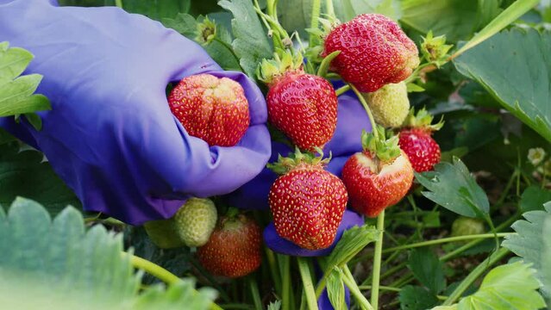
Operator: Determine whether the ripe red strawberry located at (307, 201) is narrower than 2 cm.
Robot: no
